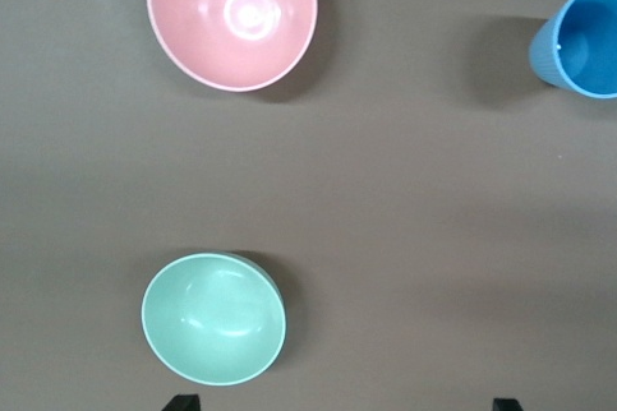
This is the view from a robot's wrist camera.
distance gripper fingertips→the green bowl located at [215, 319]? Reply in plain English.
Straight-line range from the fingertips to the green bowl located at [215, 319]: 15.4 inches.
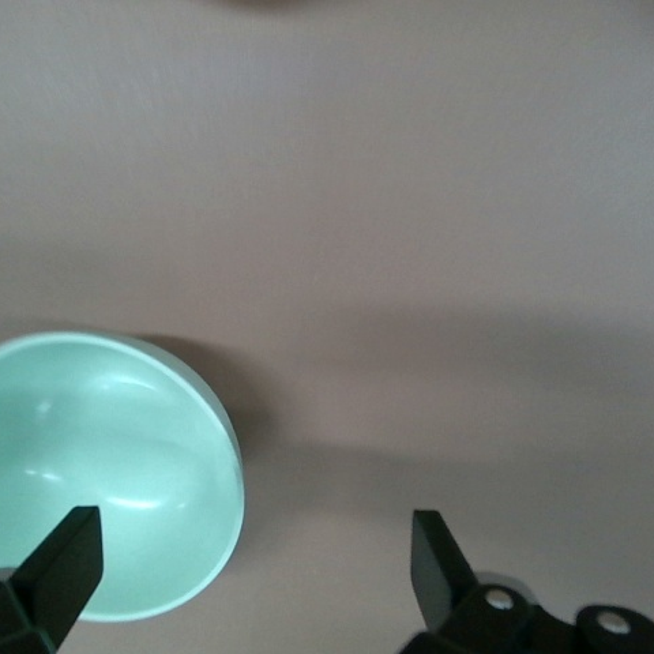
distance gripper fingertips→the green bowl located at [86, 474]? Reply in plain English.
Straight-line range from the fingertips to the green bowl located at [86, 474]: 5.8 inches.
